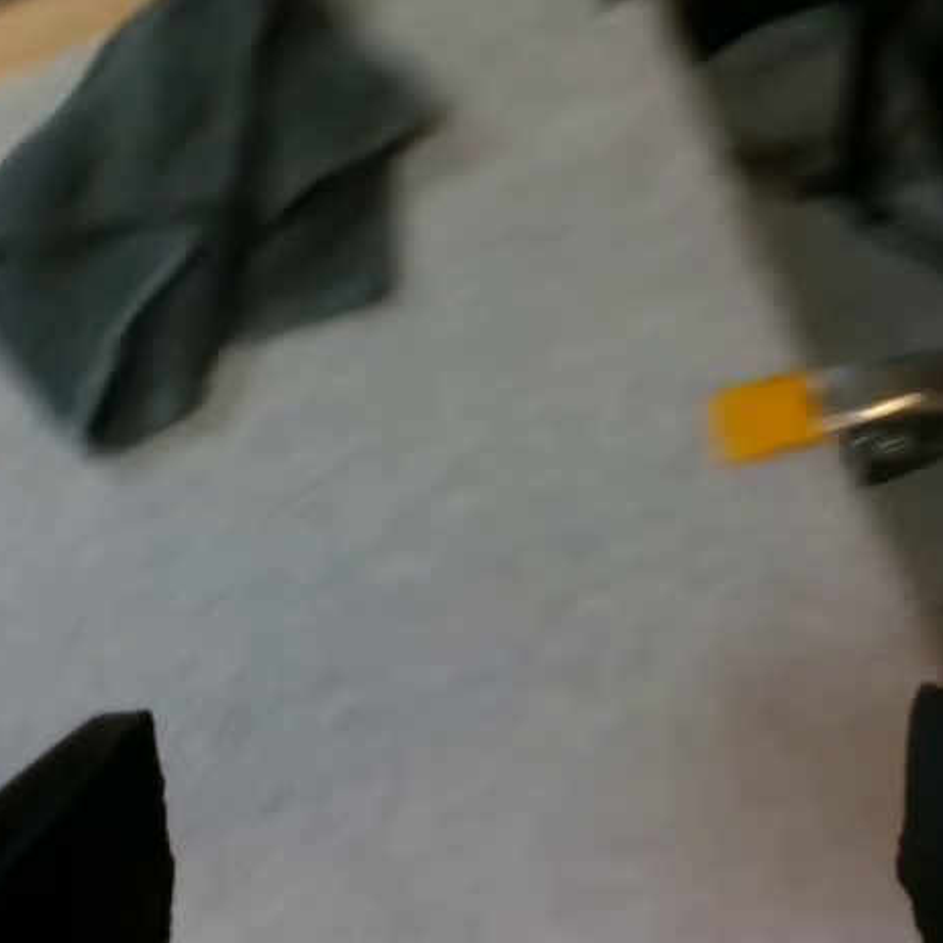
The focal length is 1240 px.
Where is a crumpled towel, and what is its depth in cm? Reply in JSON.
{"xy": [180, 207], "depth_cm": 49.5}
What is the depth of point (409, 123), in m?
0.509
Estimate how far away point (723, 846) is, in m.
0.385
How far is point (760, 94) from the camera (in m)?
1.442
